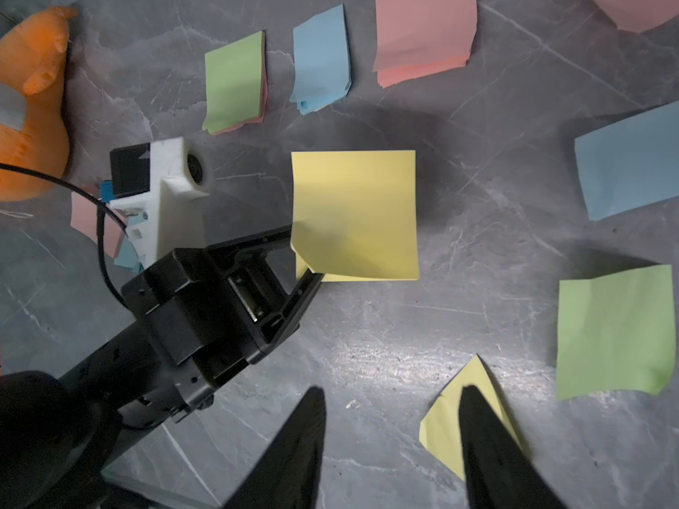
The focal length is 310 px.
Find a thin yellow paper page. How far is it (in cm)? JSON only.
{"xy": [438, 430], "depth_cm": 23.8}
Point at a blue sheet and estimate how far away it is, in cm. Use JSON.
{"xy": [648, 158], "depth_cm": 18.3}
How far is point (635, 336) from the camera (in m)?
0.190
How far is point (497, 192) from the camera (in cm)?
21.8
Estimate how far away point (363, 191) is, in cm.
18.2
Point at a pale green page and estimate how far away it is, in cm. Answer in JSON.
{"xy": [617, 331], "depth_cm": 19.3}
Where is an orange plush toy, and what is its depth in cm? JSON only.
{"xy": [21, 65], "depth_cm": 36.2}
